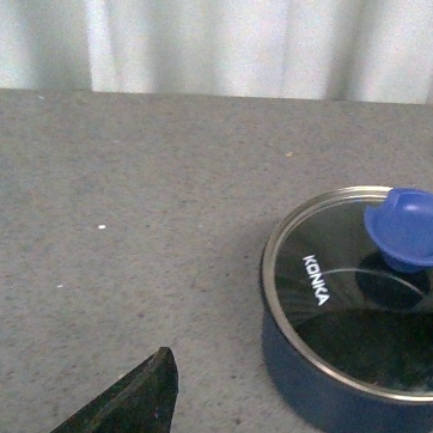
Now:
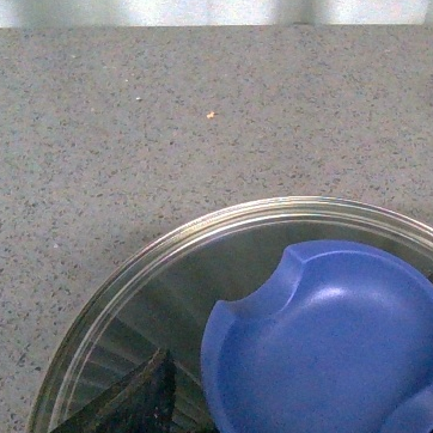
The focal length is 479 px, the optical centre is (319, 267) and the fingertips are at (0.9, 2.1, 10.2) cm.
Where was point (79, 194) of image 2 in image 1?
[211, 197]
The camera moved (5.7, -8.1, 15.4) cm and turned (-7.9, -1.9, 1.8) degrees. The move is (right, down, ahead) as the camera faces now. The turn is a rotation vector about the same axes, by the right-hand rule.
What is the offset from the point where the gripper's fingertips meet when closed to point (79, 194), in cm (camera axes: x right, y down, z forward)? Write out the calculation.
Match in image 1: (211, 197)
Lens distortion: small
Corrected for the turn = (211, 197) rotated by (7.9, 1.9, -1.8) degrees = (221, 132)
Parallax in x = 221 - 79 = 142 px
Pixels from centre = 221 - 319 = -98 px
Depth = (focal length * move right - pixels from centre * move ahead) / parallax = (479 * 5.7 - (-98) * 15.4) / 142 = (2730.3 - (-1509.2)) / 142 = 4239.5 / 142 = 29.9 cm
Right of the camera = (x - centre x) * depth / focal length = (79 - 319) * 29.9 / 479 = -15.0 cm
Down from the camera = (y - centre y) * depth / focal length = (194 - 267) * 29.9 / 479 = -4.6 cm
Offset = (right, down, depth) - fingertips = (-15.0, -4.6, 29.9) - (0.9, 2.1, 10.2) = (-15.9, -6.7, 19.7) cm
Between the fingers? no
